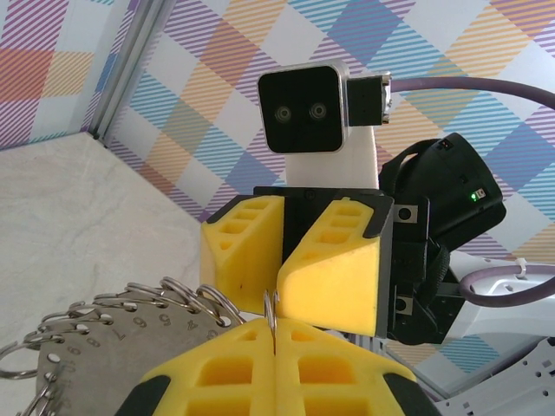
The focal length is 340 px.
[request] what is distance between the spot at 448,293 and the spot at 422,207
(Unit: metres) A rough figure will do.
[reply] 0.13 metres
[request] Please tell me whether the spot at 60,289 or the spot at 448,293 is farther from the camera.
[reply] The spot at 60,289
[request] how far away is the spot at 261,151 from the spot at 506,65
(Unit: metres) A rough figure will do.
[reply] 0.44 metres
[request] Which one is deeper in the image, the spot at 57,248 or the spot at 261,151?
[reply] The spot at 261,151
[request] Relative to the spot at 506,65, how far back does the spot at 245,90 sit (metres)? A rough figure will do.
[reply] 0.12 metres
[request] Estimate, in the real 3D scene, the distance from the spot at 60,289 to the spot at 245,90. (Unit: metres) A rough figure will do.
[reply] 0.46 metres
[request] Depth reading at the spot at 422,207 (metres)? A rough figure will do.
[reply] 0.17 metres
